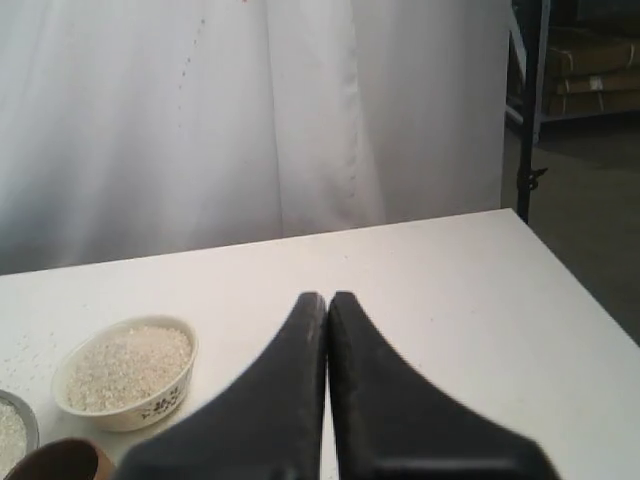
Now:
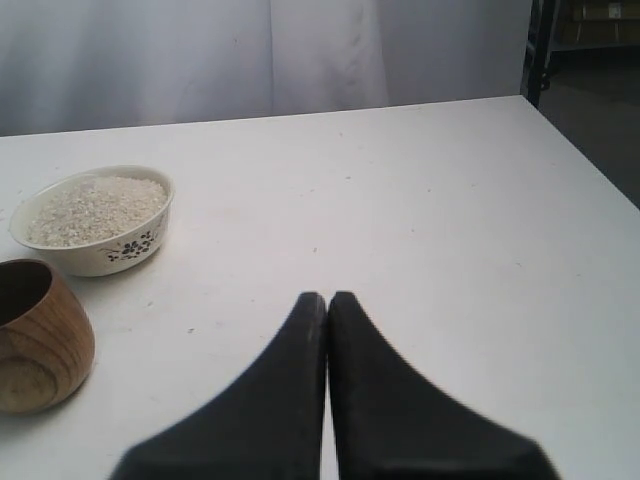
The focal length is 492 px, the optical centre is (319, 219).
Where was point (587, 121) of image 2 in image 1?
[581, 189]
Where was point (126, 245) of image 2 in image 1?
[157, 403]
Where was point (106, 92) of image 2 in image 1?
[126, 215]
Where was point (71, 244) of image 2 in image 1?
[107, 406]
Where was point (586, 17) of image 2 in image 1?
[569, 90]
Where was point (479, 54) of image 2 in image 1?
[467, 163]
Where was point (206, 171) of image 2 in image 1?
[223, 304]
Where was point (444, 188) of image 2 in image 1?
[443, 315]
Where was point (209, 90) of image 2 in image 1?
[220, 208]
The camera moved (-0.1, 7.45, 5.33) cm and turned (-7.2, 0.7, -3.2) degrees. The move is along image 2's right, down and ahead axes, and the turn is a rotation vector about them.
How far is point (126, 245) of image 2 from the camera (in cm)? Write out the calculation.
Same point in image 1: (157, 403)
Lens distortion: small
Without the rotation = (157, 403) rotated by (7.2, -0.7, 3.2) degrees = (148, 327)
Shift in y = 327 - 245 = 82 px
Pixels from centre = 327 - 219 = 108 px
Depth = (focal length × move down - pixels from centre × move ahead) / shift = (492 × 7.45 - 108 × 5.33) / 82 = (3665.4 - 575.64) / 82 = 3089.76 / 82 = 37.7 cm
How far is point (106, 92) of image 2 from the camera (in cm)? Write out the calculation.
Same point in image 1: (126, 215)
Lens distortion: small
Without the rotation = (126, 215) rotated by (7.2, -0.7, 3.2) degrees = (119, 141)
Shift in y = 141 - 92 = 49 px
Pixels from centre = 141 - 219 = -78 px
Depth = (focal length × move down - pixels from centre × move ahead) / shift = (492 × 7.45 - (-78) × 5.33) / 49 = (3665.4 - (-415.74)) / 49 = 4081.14 / 49 = 83.3 cm
